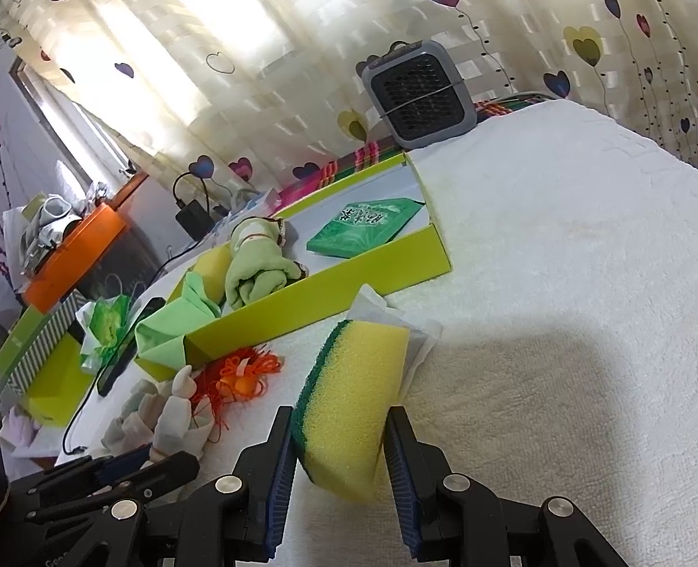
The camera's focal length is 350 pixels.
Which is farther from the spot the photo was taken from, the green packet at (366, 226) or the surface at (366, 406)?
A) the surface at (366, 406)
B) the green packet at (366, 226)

B)

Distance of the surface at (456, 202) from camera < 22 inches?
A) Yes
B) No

A)

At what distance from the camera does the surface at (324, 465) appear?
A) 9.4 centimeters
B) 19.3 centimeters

A)

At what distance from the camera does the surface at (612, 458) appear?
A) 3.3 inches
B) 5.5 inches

A)

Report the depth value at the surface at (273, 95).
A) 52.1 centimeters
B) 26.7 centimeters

A)

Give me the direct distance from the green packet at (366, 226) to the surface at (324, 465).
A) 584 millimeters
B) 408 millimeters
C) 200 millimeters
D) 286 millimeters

C)

